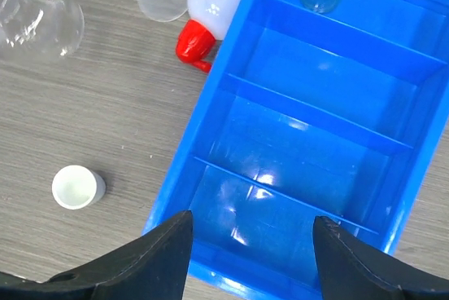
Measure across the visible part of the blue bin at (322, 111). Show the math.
Physical size ~ 19.5 cm
Edges: (209, 75), (426, 168)
Size in pixels = sqrt((426 - 209)**2 + (168 - 75)**2) = 236 px
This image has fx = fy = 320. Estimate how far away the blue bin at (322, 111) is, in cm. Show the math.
Depth = focal length * physical size / size in pixels = 320 * 19.5 / 236 = 26.4 cm
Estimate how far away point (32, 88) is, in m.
0.366
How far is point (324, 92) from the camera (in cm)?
34.4
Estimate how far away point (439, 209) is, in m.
0.339
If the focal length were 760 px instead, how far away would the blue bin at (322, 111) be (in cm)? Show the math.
Depth = focal length * physical size / size in pixels = 760 * 19.5 / 236 = 62.8 cm
